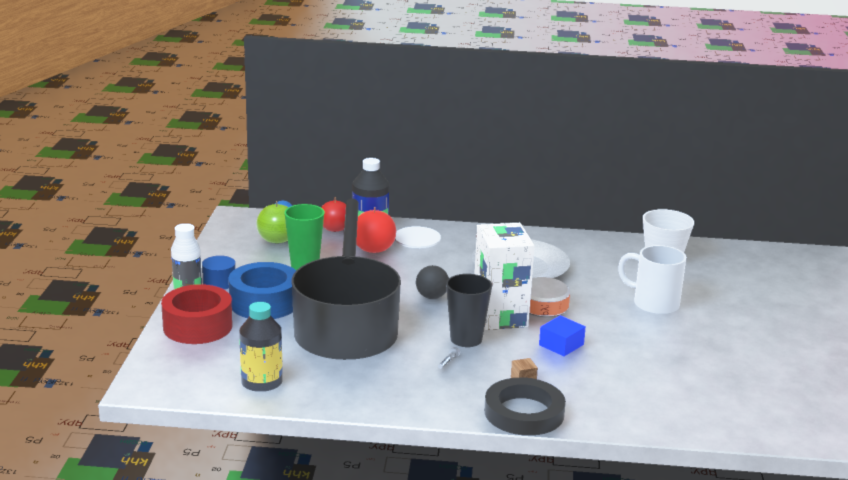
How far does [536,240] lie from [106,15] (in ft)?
11.810

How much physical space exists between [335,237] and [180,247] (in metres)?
0.361

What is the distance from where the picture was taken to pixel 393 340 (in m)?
1.947

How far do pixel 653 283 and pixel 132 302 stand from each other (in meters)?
1.787

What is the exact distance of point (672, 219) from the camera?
227.2 cm

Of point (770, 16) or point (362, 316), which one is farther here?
point (770, 16)

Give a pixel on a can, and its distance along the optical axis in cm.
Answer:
(548, 297), 203.4 cm

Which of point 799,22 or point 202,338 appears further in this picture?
point 799,22

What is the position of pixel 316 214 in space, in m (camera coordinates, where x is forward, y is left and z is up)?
(2.161, 0.187, 0.044)

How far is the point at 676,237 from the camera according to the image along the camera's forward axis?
7.221 ft

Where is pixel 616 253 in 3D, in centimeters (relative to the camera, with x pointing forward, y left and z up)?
(227.4, -35.2, -2.5)

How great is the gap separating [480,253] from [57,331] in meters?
1.635

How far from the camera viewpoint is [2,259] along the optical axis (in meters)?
3.604

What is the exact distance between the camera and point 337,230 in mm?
2304

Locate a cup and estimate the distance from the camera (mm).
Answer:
(304, 233), 2116 mm

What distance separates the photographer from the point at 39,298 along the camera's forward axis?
3.399m

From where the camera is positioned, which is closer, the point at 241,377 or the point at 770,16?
the point at 241,377

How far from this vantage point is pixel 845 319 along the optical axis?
6.800 ft

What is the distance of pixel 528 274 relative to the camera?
1971mm
